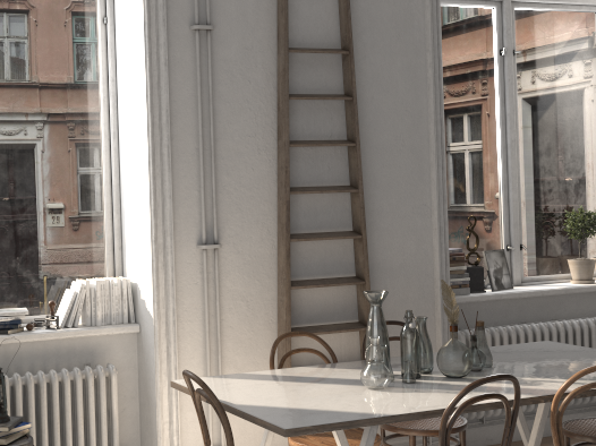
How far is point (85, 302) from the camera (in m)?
5.459
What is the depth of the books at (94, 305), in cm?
546.0
